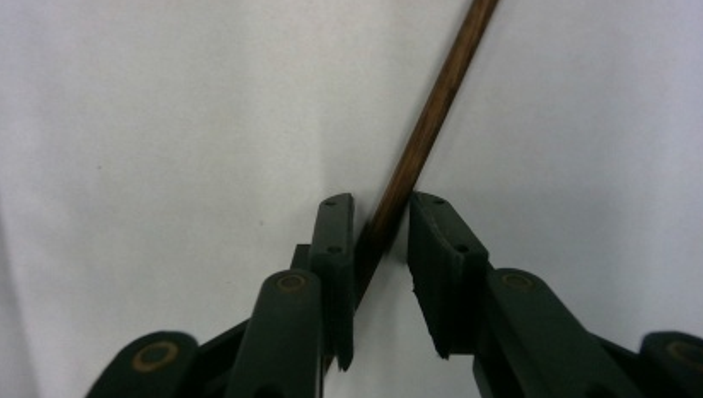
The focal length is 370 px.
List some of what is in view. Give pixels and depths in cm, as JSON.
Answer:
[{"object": "brown chopstick", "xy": [434, 113], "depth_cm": 10.2}]

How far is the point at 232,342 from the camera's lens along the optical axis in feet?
0.213

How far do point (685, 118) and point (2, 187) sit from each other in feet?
0.655

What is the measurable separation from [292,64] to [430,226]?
2.35 inches

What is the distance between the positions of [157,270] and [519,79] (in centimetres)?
12.1

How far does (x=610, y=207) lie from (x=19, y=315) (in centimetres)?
18.6

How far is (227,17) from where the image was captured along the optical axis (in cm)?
10.1

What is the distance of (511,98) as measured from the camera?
0.103 m

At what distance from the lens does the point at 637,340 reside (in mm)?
115

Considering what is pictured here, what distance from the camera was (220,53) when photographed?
0.103m

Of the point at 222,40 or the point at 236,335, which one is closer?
the point at 236,335

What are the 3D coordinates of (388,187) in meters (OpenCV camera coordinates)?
(0.011, -0.003, 0.108)

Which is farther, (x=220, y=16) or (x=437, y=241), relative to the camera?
(x=220, y=16)

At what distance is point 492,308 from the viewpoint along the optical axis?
6.5 centimetres

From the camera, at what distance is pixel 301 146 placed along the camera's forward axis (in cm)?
10.7

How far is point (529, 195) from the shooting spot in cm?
10.8

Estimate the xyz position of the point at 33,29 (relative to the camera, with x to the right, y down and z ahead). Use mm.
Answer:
(-89, -47, 103)
